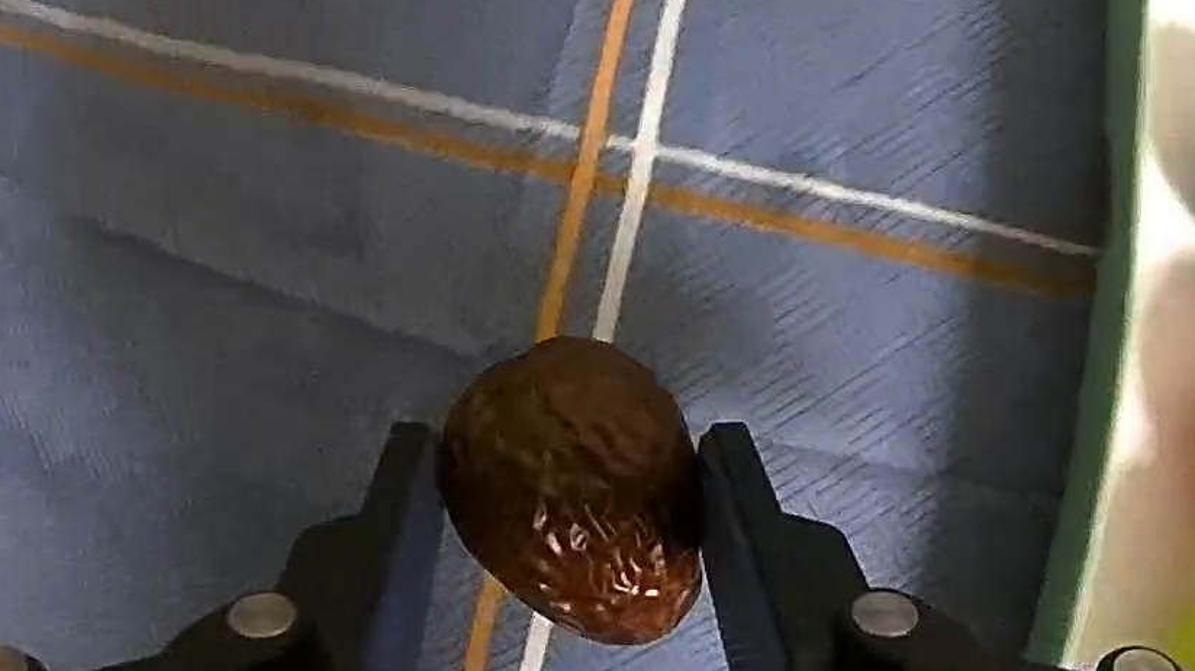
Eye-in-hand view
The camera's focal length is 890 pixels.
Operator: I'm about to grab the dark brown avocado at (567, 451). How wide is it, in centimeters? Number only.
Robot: 3.2
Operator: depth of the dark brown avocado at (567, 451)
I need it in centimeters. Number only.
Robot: 10.8
